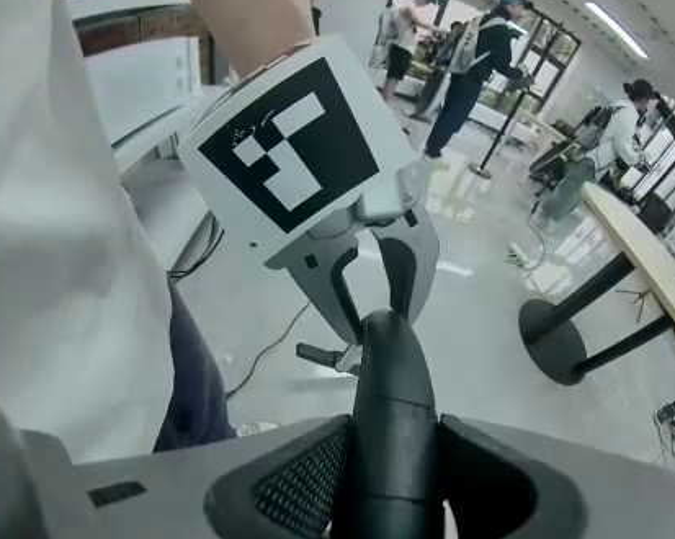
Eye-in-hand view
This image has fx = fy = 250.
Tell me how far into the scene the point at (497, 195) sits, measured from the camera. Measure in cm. approximately 206.3 centimeters
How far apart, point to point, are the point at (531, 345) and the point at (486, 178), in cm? approximately 195.2 centimeters
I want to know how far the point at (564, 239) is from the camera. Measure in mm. approximately 1823 millimeters
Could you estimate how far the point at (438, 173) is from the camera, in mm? approximately 2081 millimeters
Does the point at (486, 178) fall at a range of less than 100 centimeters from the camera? no
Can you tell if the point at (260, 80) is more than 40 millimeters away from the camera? yes
